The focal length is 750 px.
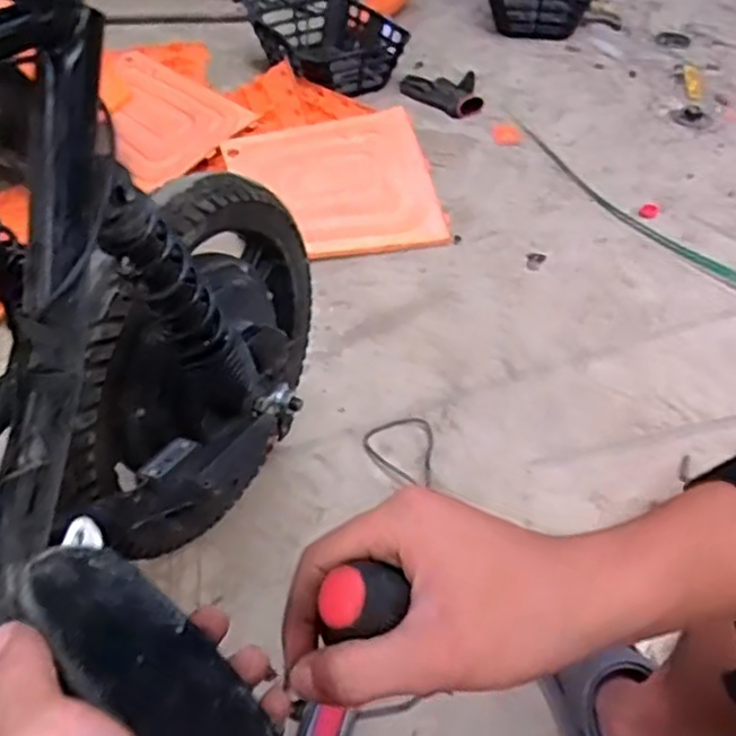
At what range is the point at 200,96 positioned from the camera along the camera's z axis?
1.350 meters

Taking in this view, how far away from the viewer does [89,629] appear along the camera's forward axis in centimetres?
26.1

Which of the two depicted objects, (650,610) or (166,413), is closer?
(650,610)

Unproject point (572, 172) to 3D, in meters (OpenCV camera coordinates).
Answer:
(0.384, -0.367, 1.403)

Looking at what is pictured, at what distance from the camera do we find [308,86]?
1.502m

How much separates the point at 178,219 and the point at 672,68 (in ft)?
5.133

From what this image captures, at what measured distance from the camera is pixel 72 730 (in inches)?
7.75

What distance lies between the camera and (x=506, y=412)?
3.173ft

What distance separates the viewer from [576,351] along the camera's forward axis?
105.3cm

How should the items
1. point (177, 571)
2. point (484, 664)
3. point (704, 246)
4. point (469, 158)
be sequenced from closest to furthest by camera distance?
point (484, 664) → point (177, 571) → point (704, 246) → point (469, 158)

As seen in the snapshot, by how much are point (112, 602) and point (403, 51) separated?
1.580 meters

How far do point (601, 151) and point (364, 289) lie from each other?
0.640 metres

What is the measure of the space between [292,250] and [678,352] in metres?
0.596

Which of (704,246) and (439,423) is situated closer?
(439,423)

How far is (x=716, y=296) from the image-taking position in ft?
3.804

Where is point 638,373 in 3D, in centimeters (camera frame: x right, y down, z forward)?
(37.3, 0.7, 103.3)

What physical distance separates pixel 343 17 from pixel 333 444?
122.5 centimetres

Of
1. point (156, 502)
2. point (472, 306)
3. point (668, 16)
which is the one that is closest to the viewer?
point (156, 502)

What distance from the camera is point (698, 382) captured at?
1022 millimetres

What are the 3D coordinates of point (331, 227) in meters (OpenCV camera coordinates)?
(-0.059, -0.225, 1.199)

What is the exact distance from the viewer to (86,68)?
0.368m

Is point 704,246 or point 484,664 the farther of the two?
point 704,246

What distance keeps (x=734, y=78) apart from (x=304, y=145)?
1120 mm
